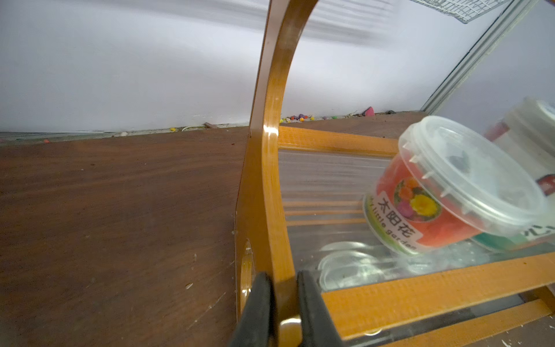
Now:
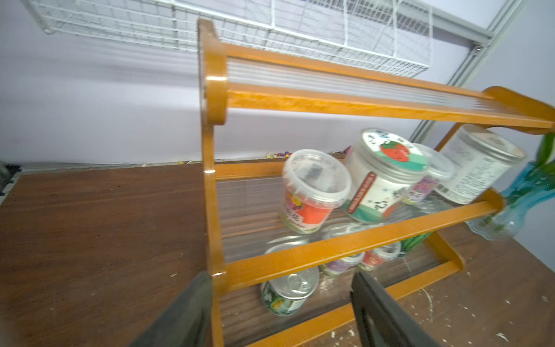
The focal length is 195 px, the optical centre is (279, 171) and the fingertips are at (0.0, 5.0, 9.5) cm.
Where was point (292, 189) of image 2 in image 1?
[430, 185]
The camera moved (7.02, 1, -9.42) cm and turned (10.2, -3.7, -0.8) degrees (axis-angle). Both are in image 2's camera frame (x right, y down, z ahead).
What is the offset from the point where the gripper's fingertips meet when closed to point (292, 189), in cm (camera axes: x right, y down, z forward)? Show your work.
Match in image 1: (430, 185)
Lens distortion: small
Corrected for the turn = (430, 185) rotated by (-10.2, 3.7, 0.8) degrees = (456, 225)
Disparity in x = 456 - 292 = 164 px
Pixels from centre = 456 - 279 = 177 px
Depth = (focal length × move right - pixels from centre × move ahead) / disparity = (195 × 7.02 - 177 × (-9.42)) / 164 = (1368.9 - (-1667.34)) / 164 = 3036.24 / 164 = 18.5 cm
Right of the camera = (x - centre x) × depth / focal length = (292 - 279) × 18.5 / 195 = 1.2 cm
Down from the camera = (y - centre y) × depth / focal length = (189 - 171) × 18.5 / 195 = 1.7 cm
Offset = (right, down, depth) - fingertips = (1.2, 1.7, 18.5) - (0.0, 5.0, 9.5) = (1.2, -3.3, 9.0) cm
Between the fingers? no
